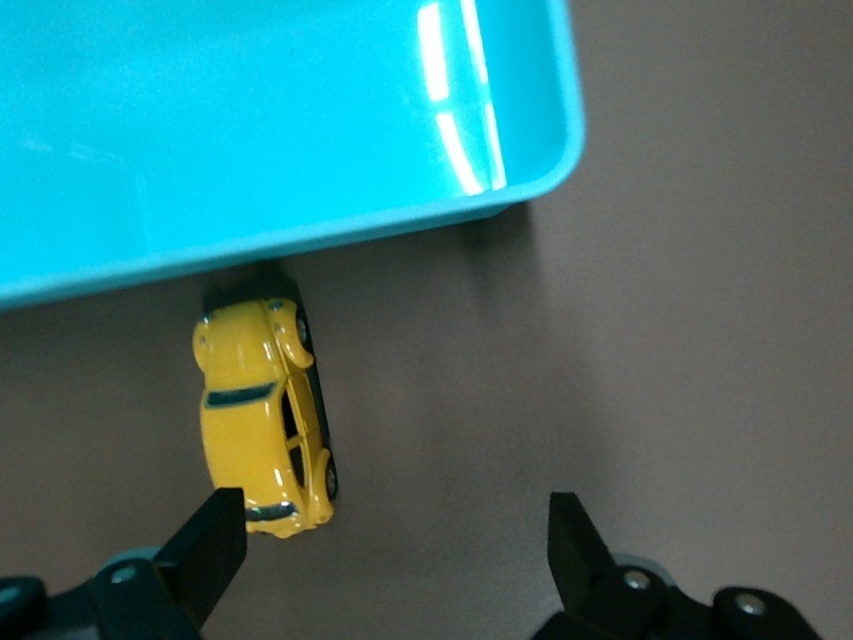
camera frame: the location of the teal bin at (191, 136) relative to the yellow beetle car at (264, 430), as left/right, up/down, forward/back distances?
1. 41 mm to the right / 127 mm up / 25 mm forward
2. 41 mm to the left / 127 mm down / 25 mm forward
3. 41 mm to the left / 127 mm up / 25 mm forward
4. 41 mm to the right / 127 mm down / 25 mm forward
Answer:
3
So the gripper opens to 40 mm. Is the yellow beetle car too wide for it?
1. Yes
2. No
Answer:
1
